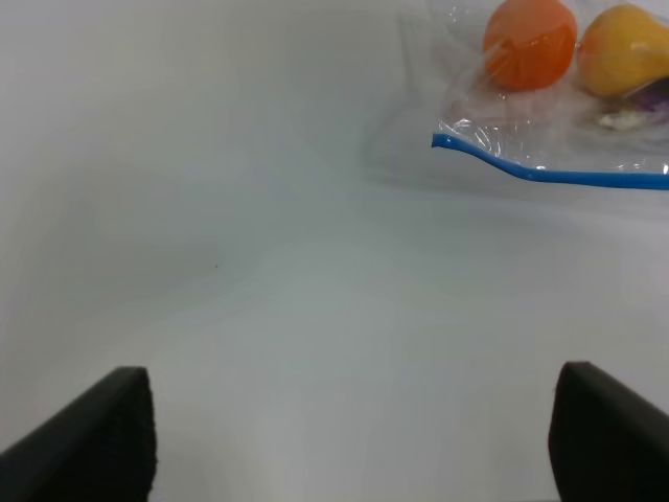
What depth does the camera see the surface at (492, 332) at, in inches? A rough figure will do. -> About 15 in
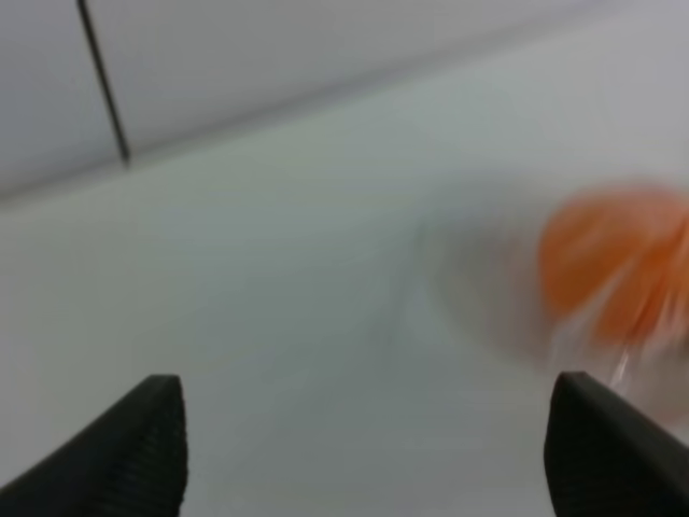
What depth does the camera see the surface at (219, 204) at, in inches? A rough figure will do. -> About 12 in
